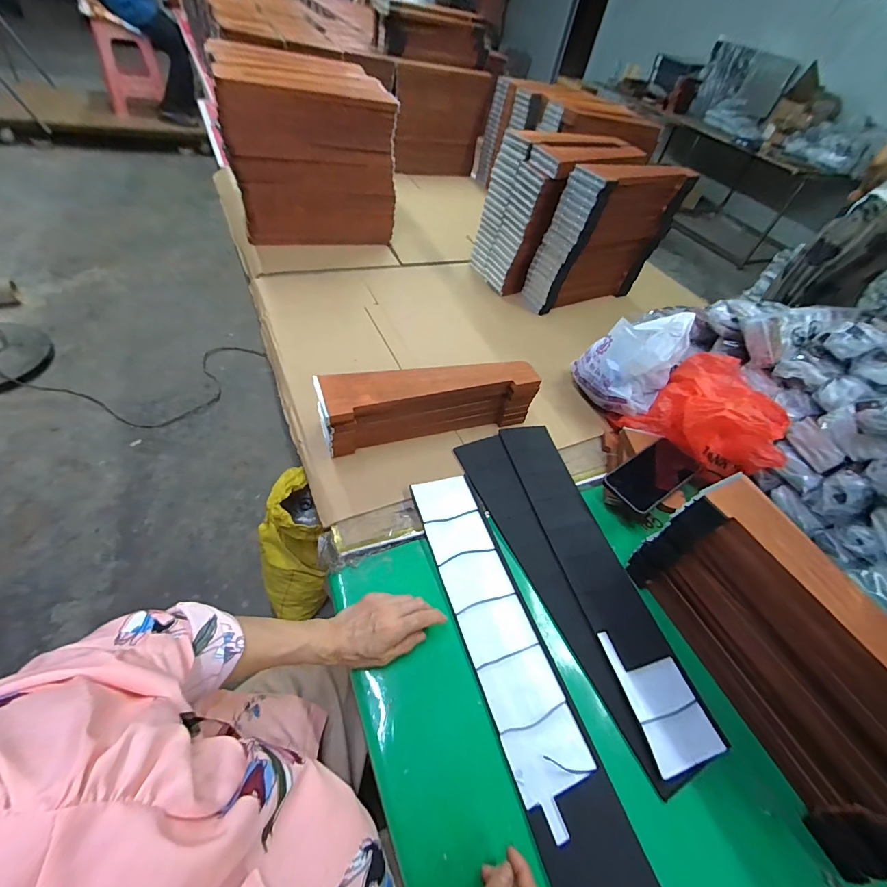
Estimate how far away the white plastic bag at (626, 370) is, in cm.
72.2
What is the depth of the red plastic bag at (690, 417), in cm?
67.1
